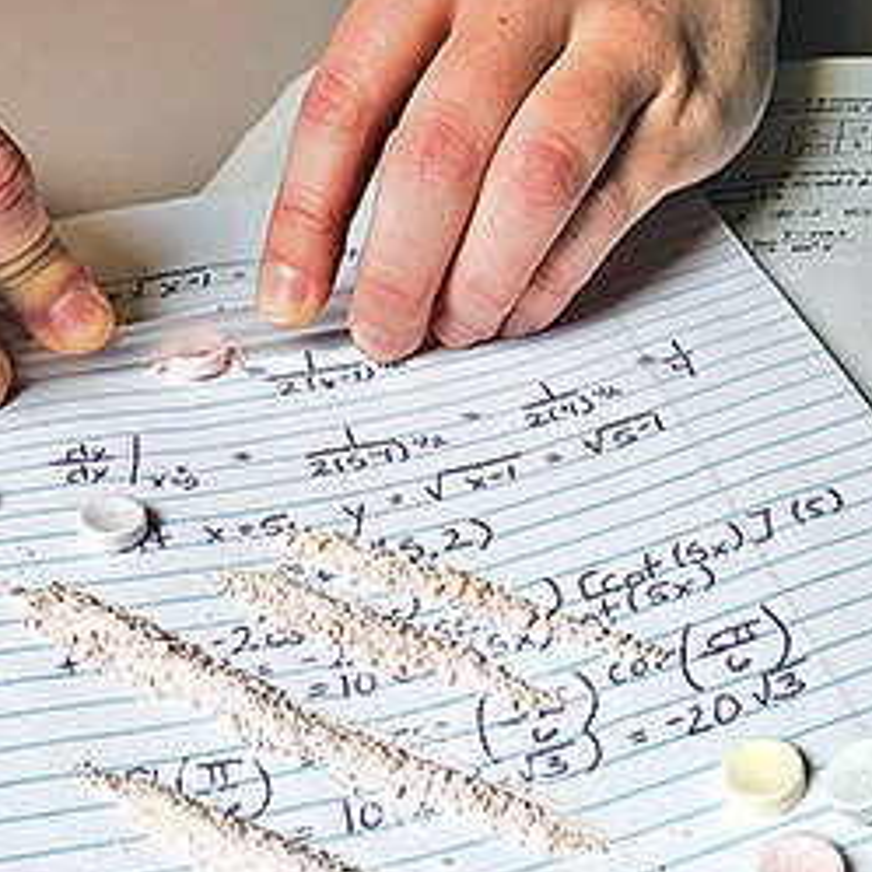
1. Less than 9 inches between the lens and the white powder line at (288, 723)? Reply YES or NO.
NO
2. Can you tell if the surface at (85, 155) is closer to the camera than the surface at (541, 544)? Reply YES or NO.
NO
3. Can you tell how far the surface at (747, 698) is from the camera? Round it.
About 20 inches
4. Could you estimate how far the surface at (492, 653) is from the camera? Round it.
About 20 inches
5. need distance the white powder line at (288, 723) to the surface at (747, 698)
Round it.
About 3 inches
